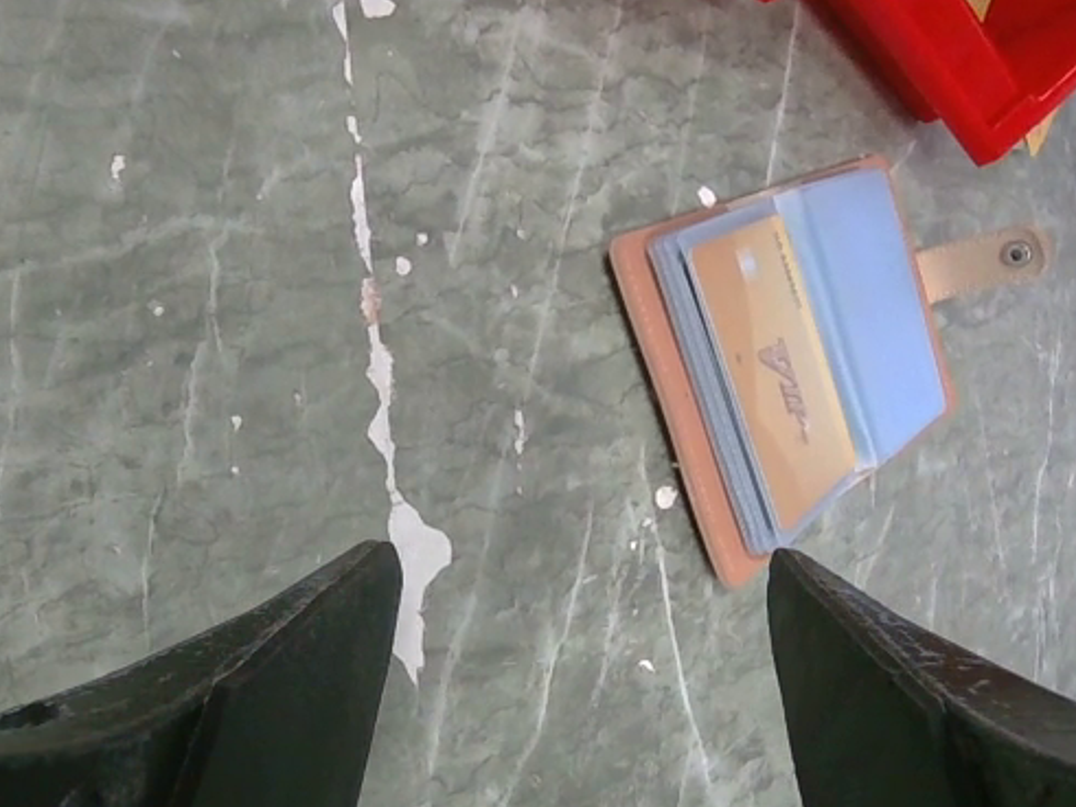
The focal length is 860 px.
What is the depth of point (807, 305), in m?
0.272
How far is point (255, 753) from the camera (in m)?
0.086
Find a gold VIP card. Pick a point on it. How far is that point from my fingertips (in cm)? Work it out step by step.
Where the fingertips would meet: pixel (596, 572), depth ≈ 14.9 cm
Gold VIP card: pixel (746, 270), depth ≈ 25.0 cm
Forward = object depth - fingertip depth = 25.0 - 14.9 = 10.1 cm
Right of the fingertips ≈ 4.4 cm
Down from the fingertips ≈ -7.5 cm
Distance = √(forward² + right² + down²) = √(10.1² + 4.4² + (-7.5)²) = 13.3 cm
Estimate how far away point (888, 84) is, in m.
0.343
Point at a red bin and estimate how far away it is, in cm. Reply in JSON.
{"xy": [993, 75], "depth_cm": 31.7}
